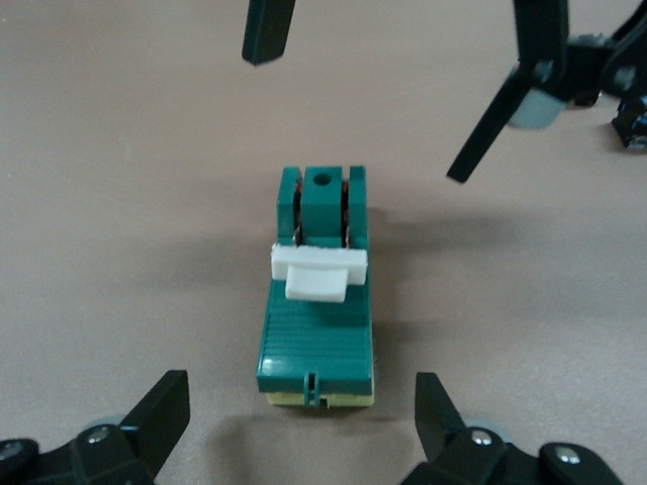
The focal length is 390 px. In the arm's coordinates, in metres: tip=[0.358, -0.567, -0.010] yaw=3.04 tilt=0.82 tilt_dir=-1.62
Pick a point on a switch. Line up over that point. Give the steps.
Switch: pixel (316, 309)
Where the gripper would land: (302, 394)
Gap right in the picture ≈ 0.009 m
Gap up in the picture ≈ 0.024 m
Picture right, in the arm's axes = (cos(yaw), sin(yaw)) = (cos(3.04), sin(3.04)) = (-0.995, 0.101)
Picture up, in the arm's axes = (-sin(yaw), cos(yaw)) = (-0.101, -0.995)
Move = gap right × picture right + gap up × picture up = 0.009 × (-0.995, 0.101) + 0.024 × (-0.101, -0.995) = (-0.011, -0.023) m
New position = tip + move = (0.358, -0.567) + (-0.011, -0.023) = (0.347, -0.590) m
Distance to move = √((-0.011)² + (-0.023)²) = 0.025 m
Lined up already (within 0.02 m)? 0.025 ≥ 0.02, so no
